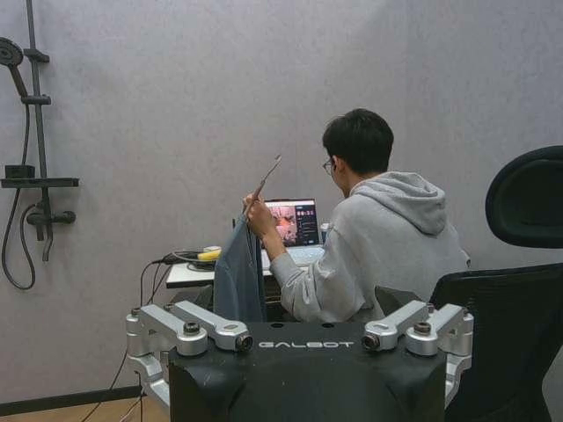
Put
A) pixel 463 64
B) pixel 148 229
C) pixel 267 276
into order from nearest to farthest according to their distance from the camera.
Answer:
pixel 267 276 → pixel 463 64 → pixel 148 229

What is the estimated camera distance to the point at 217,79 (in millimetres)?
1697

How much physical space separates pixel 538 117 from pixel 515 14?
390mm

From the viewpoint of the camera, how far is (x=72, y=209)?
5.327 ft

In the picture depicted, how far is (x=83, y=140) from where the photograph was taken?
5.272ft

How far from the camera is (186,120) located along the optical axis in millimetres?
1687

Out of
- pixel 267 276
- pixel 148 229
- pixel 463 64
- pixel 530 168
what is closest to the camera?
pixel 530 168

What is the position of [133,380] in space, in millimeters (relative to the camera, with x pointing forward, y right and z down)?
(1716, -733, 840)

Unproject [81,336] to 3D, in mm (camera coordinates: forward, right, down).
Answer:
(1682, -975, 607)

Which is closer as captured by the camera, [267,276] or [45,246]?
[267,276]

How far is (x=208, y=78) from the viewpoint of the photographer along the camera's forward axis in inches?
66.42

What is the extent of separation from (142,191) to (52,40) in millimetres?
780

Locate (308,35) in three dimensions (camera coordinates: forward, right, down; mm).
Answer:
(1759, 149, -913)

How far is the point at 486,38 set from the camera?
1341 mm

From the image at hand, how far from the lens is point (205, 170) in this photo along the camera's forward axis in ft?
5.662

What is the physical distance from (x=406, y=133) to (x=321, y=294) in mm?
1371

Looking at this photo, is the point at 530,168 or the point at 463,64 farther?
the point at 463,64

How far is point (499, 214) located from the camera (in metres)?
0.623

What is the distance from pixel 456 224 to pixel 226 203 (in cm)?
109.0

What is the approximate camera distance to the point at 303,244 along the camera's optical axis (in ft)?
5.381

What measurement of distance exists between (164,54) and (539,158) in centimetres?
159.9

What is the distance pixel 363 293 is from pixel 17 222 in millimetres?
1614
